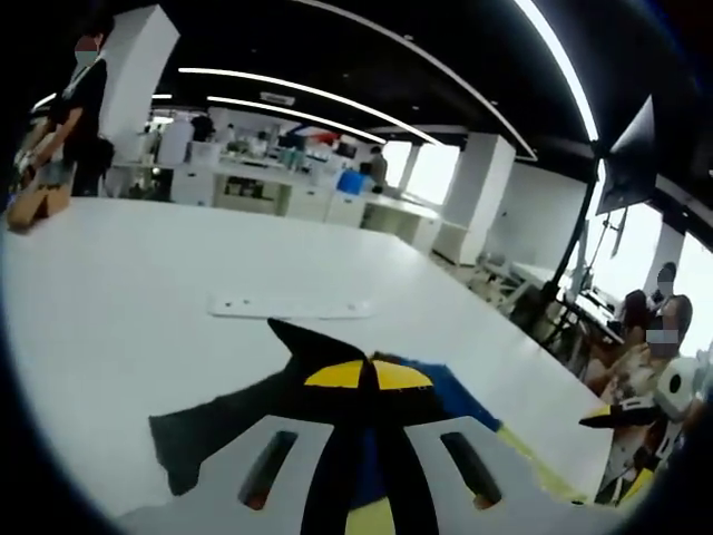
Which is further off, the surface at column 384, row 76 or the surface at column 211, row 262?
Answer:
The surface at column 384, row 76 is further away.
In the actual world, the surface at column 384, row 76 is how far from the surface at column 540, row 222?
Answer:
Best guess: 3.82 meters.
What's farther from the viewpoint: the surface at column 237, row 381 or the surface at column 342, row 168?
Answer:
Farther: the surface at column 342, row 168
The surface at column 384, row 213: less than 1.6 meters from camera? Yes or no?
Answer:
No
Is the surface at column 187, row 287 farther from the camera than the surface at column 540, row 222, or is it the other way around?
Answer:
That's the surface at column 540, row 222.
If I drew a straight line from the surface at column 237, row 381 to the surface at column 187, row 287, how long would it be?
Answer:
~0.22 meters
